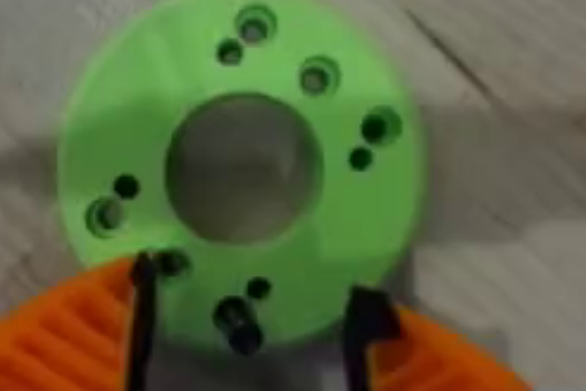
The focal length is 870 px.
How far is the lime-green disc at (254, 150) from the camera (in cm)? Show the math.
True size ≈ 6.9 cm
Edge pixels: (164, 251), (361, 31)
Apparent size = sqrt((361 - 164)^2 + (251 - 31)^2) = 295 px
Depth = focal length * true size / apparent size = 870 * 6.9 / 295 = 20.3 cm
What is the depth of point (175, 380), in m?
0.228
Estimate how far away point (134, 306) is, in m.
0.178
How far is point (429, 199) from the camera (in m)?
0.228
